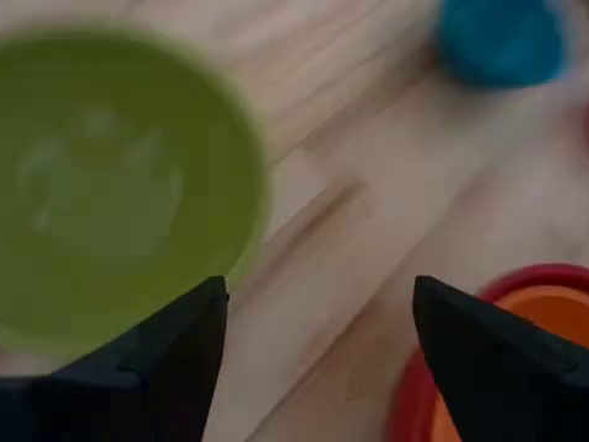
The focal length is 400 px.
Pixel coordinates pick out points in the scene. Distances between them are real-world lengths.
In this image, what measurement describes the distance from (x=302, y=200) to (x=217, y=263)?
0.104 meters

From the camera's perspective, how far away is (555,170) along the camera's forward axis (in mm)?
451

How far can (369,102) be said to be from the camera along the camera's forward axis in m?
0.383

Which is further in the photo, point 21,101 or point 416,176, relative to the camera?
point 416,176

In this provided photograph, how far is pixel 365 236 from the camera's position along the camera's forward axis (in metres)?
0.342

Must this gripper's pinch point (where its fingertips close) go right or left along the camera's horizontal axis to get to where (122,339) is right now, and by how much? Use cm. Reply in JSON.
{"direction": "left", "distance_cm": 3.9}

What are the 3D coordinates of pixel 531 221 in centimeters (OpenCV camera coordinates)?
(24.9, 0.1, 41.6)

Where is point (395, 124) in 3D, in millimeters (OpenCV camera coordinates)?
(98, -93, 387)

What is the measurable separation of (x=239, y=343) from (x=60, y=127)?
0.197 metres

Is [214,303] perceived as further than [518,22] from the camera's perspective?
No

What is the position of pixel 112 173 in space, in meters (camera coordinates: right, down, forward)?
(-0.131, -0.034, 0.284)

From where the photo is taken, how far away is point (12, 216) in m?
0.253

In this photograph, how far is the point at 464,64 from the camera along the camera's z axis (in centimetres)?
38.4

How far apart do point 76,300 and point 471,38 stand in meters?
0.467

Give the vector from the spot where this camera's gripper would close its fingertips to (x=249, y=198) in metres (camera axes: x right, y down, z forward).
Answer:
(-0.038, -0.035, 0.145)

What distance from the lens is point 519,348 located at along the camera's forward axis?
6.6cm

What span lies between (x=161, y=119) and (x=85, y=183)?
6.9 cm

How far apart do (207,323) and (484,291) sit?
0.203 m

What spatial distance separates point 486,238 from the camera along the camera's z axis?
1.273 feet

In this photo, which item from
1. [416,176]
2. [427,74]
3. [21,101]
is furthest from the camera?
[427,74]

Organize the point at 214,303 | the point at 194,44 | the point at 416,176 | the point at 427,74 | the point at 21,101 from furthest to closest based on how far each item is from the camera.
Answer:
the point at 427,74 > the point at 416,176 > the point at 194,44 > the point at 21,101 > the point at 214,303

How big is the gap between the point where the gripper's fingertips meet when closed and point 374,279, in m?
0.234

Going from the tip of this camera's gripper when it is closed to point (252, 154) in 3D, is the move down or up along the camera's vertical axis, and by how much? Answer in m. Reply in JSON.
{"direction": "up", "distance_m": 0.063}

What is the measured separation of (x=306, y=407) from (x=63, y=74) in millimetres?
281

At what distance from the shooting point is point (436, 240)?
36.7cm

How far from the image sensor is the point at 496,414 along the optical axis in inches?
2.81
